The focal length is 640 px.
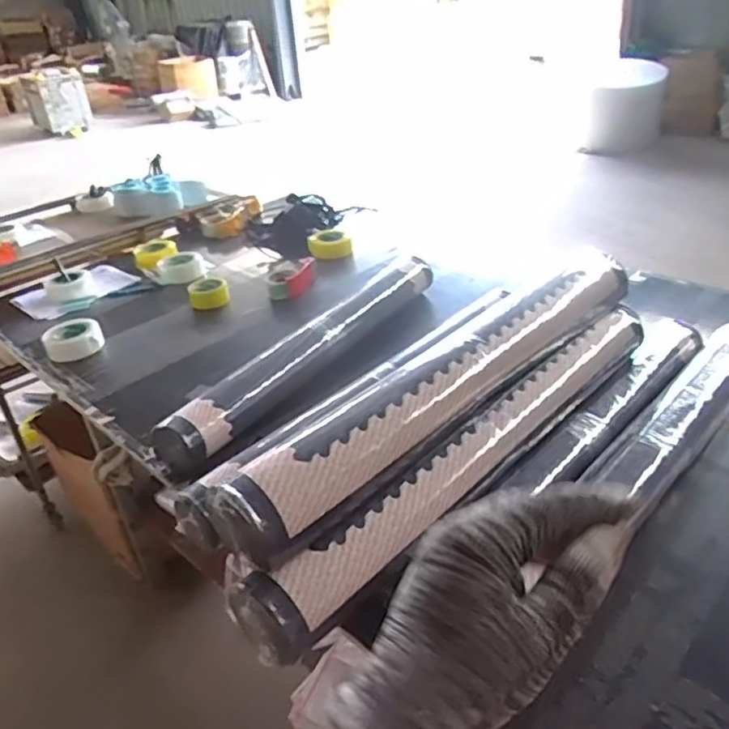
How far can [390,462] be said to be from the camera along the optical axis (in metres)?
0.759

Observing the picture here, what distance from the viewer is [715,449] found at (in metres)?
1.069

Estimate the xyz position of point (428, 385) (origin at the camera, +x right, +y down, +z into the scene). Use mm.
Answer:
(81, 27, 810)

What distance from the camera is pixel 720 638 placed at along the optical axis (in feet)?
2.503

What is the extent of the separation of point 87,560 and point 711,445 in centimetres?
209.7

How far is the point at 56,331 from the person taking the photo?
1585 millimetres

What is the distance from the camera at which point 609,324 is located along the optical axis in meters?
1.061

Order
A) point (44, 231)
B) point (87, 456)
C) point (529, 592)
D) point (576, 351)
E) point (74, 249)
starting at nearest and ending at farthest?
1. point (529, 592)
2. point (576, 351)
3. point (87, 456)
4. point (74, 249)
5. point (44, 231)

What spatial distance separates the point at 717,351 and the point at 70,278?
168.1cm

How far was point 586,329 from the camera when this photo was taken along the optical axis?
104.0 centimetres

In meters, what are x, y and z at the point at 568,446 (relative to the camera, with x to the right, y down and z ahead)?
(0.299, 0.121, 0.938)

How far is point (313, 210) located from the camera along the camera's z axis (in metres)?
2.128

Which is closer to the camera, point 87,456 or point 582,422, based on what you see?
point 582,422

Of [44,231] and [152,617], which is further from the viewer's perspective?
[44,231]

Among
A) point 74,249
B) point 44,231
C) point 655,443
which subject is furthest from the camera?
point 44,231

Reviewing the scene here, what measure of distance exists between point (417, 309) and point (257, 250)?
2.592 ft

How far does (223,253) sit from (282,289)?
0.595 m

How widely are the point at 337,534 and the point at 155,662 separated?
4.562 ft

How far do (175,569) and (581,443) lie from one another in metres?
1.463

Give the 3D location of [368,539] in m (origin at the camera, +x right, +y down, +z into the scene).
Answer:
(0.005, 0.197, 0.721)

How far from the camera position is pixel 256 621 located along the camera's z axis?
0.649m

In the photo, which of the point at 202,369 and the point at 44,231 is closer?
the point at 202,369

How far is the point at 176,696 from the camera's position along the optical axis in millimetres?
1705
